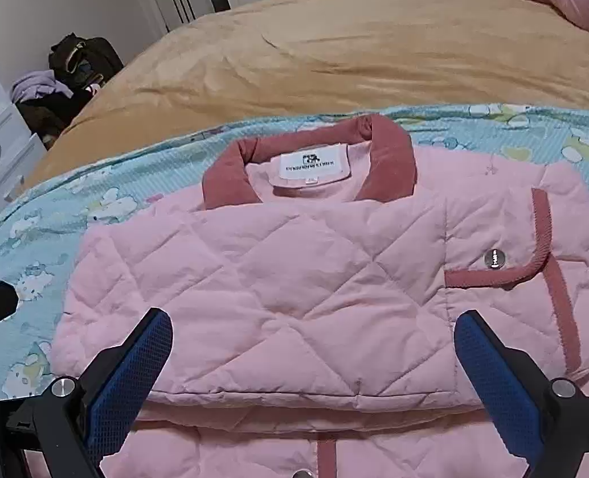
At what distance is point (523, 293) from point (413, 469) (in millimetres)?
127

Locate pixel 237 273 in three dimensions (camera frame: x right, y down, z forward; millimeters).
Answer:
(-41, 25, 250)

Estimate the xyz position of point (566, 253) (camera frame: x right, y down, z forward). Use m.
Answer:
(0.212, 0.015, 0.213)

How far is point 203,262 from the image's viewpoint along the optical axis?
10.55 inches

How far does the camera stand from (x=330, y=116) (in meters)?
0.47

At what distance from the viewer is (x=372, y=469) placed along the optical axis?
7.11 inches

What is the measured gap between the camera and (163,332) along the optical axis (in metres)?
0.11

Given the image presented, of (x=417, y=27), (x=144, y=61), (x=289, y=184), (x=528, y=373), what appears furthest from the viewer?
(x=144, y=61)

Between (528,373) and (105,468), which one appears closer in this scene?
(528,373)

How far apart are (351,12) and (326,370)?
3.364ft

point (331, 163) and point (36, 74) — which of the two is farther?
point (36, 74)

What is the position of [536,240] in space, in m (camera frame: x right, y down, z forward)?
(0.153, 0.003, 0.184)

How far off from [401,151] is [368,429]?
26.7cm

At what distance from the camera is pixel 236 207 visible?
1.001 feet

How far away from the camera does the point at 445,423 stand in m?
0.19

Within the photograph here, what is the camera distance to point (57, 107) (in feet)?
4.34

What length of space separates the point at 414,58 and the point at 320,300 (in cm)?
54.5

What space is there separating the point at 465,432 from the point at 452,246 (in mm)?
125

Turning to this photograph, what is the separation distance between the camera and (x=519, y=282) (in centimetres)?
18.0

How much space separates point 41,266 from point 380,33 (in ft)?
2.73

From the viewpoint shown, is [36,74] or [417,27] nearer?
[417,27]

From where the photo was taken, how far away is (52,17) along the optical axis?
1.57 meters

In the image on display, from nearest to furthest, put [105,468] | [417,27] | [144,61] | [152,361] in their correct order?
[152,361] → [105,468] → [417,27] → [144,61]
